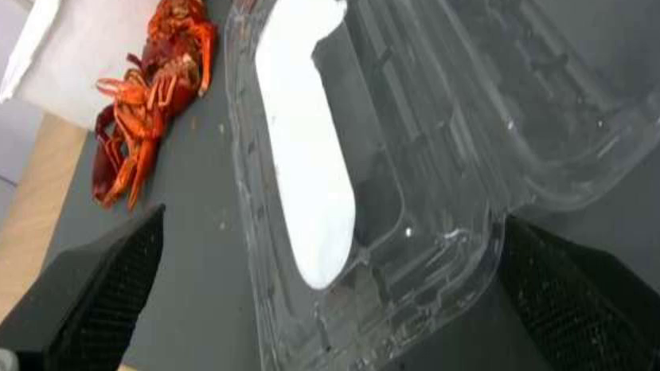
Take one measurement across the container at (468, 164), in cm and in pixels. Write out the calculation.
Actual span ≈ 17.7 cm
Endpoints: (234, 164), (634, 164)
Span in pixels = 634 − 234 = 400 px
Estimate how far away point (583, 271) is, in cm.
8.3
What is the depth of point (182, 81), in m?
0.281
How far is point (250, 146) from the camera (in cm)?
22.4
